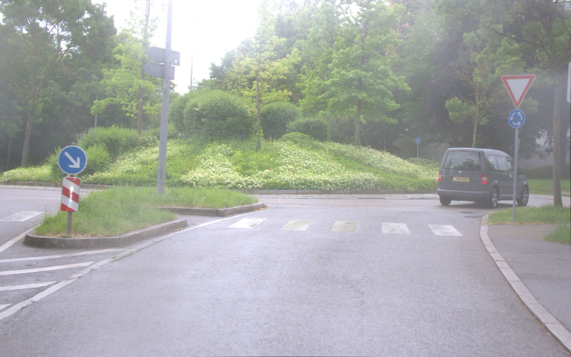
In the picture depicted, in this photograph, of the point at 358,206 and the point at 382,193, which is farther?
the point at 382,193

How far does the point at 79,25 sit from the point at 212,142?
70.4ft

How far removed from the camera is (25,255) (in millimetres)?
14812

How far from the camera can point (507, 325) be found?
9.69m

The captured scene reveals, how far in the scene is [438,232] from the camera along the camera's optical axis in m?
21.2

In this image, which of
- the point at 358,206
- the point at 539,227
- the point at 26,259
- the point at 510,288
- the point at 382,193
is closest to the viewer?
the point at 510,288

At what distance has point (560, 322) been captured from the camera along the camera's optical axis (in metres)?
9.74

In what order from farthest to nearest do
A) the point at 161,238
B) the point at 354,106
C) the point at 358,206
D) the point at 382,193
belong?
the point at 354,106 > the point at 382,193 > the point at 358,206 > the point at 161,238

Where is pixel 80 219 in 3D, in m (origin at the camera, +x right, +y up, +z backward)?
(-3.48, -0.75, -17.46)

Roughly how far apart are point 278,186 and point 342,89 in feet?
31.5

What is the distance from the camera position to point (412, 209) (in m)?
29.4

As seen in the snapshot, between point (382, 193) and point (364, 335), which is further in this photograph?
point (382, 193)

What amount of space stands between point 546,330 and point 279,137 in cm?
3606

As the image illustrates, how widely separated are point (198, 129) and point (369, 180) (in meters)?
9.03

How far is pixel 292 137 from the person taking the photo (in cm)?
4553

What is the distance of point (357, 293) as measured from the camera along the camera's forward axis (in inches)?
459

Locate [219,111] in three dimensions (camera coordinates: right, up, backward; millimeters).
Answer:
(-2556, 2539, -40881)

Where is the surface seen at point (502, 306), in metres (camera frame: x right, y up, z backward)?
(2.34, -1.40, -10.91)

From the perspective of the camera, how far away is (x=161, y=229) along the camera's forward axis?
1774 centimetres

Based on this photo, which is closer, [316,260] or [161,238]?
[316,260]

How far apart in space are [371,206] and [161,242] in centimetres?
1427

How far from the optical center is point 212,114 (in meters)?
41.3

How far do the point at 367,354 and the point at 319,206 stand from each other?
21.3 m
